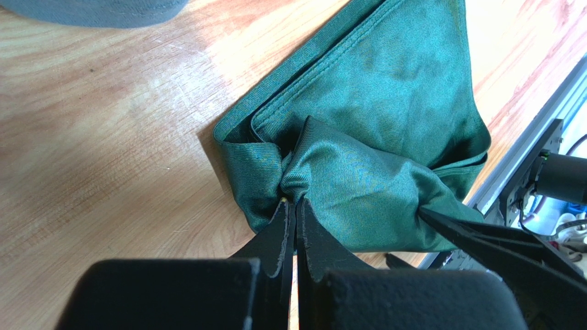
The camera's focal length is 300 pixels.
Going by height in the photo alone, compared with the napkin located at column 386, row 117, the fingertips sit lower.
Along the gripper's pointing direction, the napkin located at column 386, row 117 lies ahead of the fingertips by 2.9 inches.
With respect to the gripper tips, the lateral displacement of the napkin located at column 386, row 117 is 2.3 inches right.
